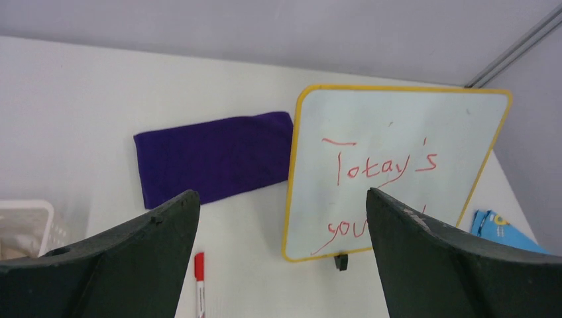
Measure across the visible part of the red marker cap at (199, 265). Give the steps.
True span: about 4.0 cm
Endpoints: (199, 253), (199, 281)
Span in the image = 281 - 253 = 28 px
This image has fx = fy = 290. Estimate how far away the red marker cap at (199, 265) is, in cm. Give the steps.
Distance from the camera = focal length * true span / span in the image = 290 * 4.0 / 28 = 41.4 cm
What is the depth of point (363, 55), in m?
0.705
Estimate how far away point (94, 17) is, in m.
0.532
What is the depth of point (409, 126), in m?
0.389
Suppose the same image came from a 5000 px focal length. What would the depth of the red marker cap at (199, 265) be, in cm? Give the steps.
Distance from the camera = focal length * true span / span in the image = 5000 * 4.0 / 28 = 714.3 cm
